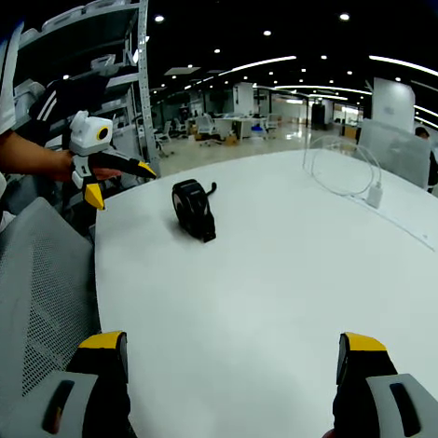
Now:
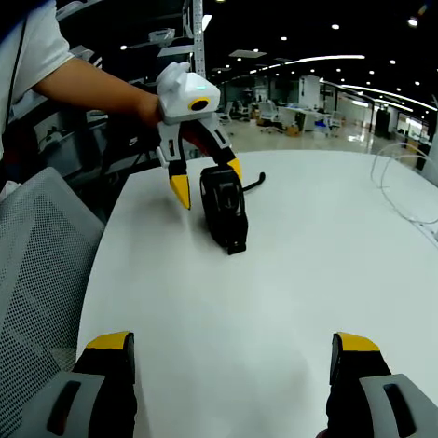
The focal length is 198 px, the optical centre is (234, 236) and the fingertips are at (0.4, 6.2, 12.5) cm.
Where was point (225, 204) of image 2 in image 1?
[197, 205]
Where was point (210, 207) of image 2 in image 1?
[184, 211]
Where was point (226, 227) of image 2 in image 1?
[199, 223]
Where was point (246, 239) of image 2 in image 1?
[215, 230]
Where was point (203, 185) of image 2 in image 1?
[177, 196]
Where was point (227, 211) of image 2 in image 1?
[198, 210]
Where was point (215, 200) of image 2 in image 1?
[189, 205]
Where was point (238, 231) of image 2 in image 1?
[207, 225]
